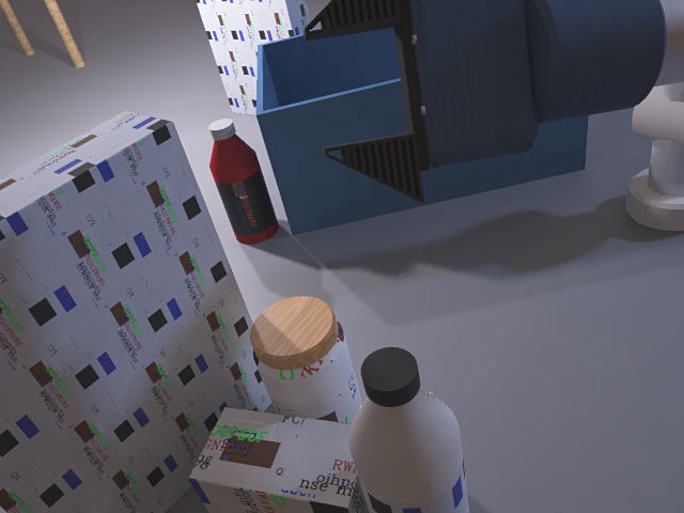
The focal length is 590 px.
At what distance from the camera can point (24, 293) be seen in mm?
341

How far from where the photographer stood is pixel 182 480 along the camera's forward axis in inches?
19.14

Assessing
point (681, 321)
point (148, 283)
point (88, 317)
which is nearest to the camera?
point (88, 317)

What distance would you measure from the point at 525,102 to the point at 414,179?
0.216 feet

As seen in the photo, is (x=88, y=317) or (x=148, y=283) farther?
(x=148, y=283)

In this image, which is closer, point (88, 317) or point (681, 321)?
point (88, 317)

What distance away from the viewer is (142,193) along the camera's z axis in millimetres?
384

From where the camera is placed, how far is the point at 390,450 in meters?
0.317

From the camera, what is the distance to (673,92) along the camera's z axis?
562mm

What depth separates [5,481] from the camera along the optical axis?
0.364 m

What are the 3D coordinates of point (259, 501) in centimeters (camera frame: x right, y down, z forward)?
(-5.8, 17.1, 40.8)

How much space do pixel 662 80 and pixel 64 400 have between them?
1.305ft

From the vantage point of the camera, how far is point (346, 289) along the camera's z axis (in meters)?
0.659

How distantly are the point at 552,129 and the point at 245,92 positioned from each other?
584mm

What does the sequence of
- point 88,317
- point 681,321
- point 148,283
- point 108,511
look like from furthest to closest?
point 681,321, point 108,511, point 148,283, point 88,317

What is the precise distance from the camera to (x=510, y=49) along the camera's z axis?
0.950 ft

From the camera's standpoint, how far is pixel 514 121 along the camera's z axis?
0.974 feet

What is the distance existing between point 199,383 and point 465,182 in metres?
0.431

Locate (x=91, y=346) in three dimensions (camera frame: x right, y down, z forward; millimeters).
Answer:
(-166, 60, 386)

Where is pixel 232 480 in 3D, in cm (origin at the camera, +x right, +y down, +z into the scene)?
(-7.7, 15.7, 41.0)

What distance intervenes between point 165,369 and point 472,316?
11.96 inches

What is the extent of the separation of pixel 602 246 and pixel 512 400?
227 mm
